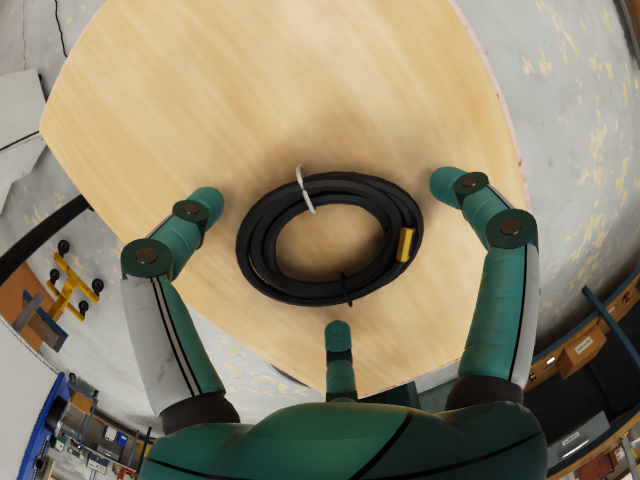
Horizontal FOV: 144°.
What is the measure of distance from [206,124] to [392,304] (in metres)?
0.175

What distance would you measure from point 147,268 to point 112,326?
1.591m

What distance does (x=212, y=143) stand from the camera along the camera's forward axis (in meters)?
0.122

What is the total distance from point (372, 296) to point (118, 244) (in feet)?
3.280

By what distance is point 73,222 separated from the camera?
2.316ft

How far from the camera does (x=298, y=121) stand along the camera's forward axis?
0.118m

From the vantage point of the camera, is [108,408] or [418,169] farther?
[108,408]

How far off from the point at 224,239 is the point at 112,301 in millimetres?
1285

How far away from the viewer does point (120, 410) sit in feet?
7.524

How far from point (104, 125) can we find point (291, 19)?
0.129m

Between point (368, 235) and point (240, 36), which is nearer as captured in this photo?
point (240, 36)

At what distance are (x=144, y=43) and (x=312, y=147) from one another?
11.8 cm

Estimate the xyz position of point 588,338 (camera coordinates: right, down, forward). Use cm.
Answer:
(158.5, 58.2, 81.0)

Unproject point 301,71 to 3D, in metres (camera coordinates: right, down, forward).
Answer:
(-0.009, -0.081, 0.104)

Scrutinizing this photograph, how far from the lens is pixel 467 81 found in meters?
0.102

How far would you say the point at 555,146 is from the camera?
0.563m

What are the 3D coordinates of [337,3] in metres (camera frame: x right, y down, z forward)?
(0.008, -0.113, 0.084)

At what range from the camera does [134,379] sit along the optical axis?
1.453 metres

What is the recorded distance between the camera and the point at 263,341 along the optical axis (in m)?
0.211

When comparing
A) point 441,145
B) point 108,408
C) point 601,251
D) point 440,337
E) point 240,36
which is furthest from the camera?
point 108,408

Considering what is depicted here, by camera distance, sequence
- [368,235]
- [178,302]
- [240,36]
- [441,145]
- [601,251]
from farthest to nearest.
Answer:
[601,251] > [368,235] > [441,145] > [240,36] > [178,302]

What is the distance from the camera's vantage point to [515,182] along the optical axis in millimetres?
132

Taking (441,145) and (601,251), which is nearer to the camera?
(441,145)
